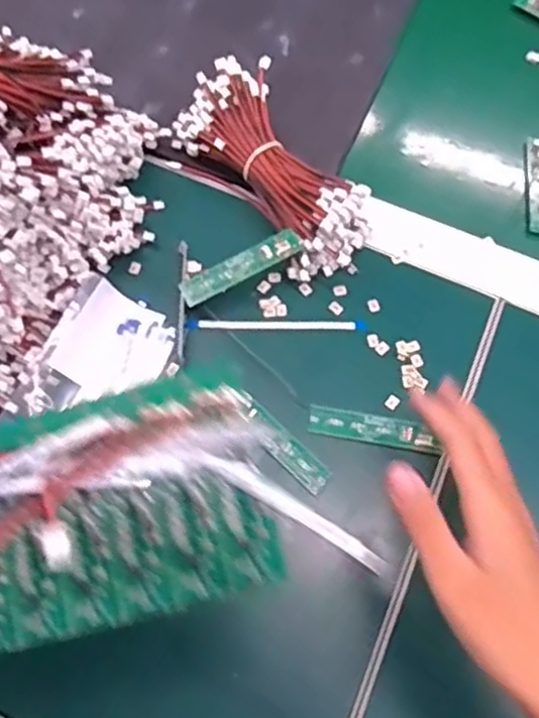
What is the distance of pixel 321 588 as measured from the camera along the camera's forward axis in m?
0.411

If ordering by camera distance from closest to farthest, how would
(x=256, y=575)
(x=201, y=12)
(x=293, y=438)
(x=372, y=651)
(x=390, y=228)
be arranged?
(x=256, y=575)
(x=372, y=651)
(x=293, y=438)
(x=390, y=228)
(x=201, y=12)

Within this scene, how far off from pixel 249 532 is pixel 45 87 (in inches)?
12.91

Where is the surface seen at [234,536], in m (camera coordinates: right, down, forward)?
(-0.013, 0.069, 0.276)

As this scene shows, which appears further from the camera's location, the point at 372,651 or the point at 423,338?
the point at 423,338

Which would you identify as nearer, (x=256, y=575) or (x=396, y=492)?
(x=256, y=575)

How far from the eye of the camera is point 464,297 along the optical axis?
474mm

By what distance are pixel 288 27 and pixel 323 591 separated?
17.08 inches

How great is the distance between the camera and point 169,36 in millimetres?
557

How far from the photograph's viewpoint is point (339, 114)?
526 mm

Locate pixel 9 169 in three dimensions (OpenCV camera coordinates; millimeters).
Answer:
(-145, -105, 386)

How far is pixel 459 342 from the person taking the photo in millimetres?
462

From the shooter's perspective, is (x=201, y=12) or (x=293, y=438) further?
(x=201, y=12)

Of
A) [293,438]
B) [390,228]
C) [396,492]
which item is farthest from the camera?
[390,228]

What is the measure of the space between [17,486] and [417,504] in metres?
0.174

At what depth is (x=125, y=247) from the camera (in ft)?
1.536

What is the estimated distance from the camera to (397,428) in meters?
0.437

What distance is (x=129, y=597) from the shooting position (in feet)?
0.924

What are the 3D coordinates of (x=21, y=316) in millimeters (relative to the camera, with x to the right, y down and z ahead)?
(-153, -27, 434)

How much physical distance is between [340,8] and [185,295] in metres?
0.300

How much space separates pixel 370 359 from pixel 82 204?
213 mm

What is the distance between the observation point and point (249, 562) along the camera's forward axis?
0.899 ft

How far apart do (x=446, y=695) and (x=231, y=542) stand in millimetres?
185
